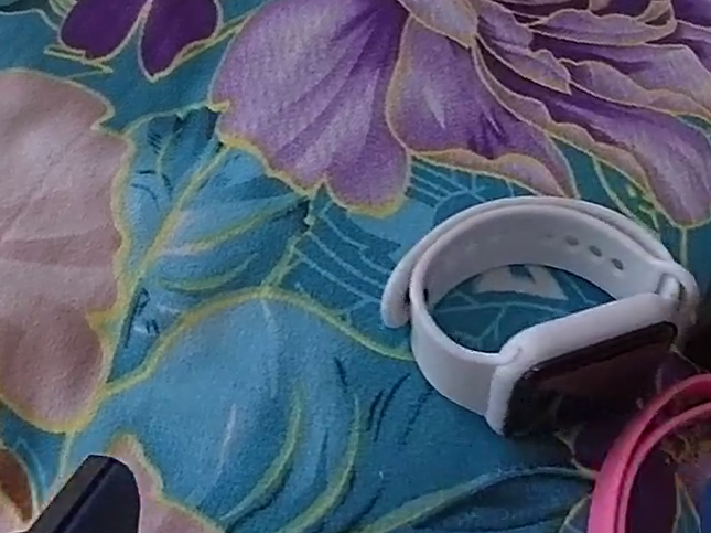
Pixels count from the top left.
> Is the white watch more than 7.1 cm wide, edge to edge?
no
> How far into the scene is the floral cloth, counting from the camera? Round it.
17 cm
> How far is the white watch from me, looking through this camera? Round it.
12 cm
